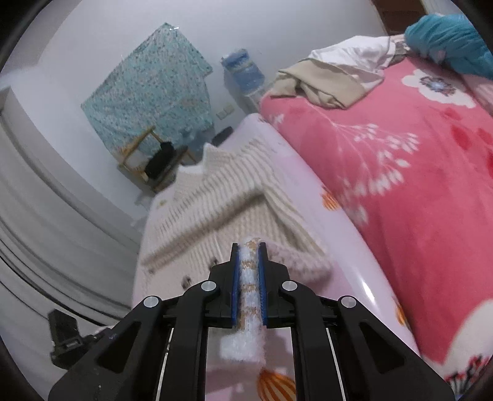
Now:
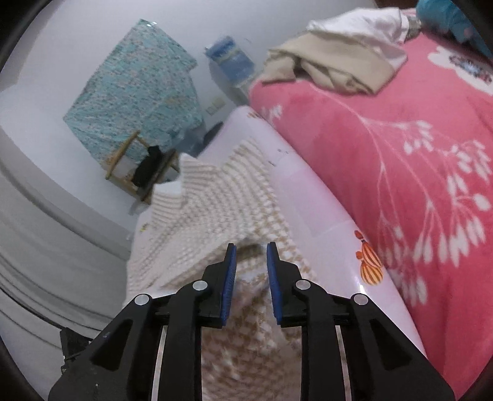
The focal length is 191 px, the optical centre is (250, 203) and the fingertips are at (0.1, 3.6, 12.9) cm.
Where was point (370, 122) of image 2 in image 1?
[337, 125]
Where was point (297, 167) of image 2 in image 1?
[290, 153]
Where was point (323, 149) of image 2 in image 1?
[307, 142]
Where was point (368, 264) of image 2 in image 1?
[328, 202]
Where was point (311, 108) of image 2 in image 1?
[303, 116]
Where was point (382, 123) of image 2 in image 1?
[345, 126]
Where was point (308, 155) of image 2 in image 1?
[297, 146]
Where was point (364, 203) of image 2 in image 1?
[327, 170]
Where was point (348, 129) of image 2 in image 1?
[323, 129]
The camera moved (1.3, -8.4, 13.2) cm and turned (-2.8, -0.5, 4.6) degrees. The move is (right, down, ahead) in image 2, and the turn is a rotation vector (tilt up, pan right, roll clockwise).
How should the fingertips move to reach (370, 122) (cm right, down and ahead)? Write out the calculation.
Match in image 1: (337, 125)
Lens distortion: too large to triangulate
Depth by eye ≈ 19.3 cm
Right of the camera ≈ 15.5 cm
Down from the camera ≈ -10.4 cm
From the fingertips = (right, down, depth) - fingertips = (15.5, -10.4, 19.3) - (0.1, 3.6, 12.9) = (15.4, -14.0, 6.4) cm
Would closing now pinch that exact spot? no
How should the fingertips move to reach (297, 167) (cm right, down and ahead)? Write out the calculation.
Match in image 1: (290, 153)
Lens distortion: too large to triangulate
Depth by eye ≈ 26.0 cm
Right of the camera ≈ 6.6 cm
Down from the camera ≈ -5.0 cm
From the fingertips = (right, down, depth) - fingertips = (6.6, -5.0, 26.0) - (0.1, 3.6, 12.9) = (6.5, -8.6, 13.1) cm
Would closing now pinch that exact spot? no
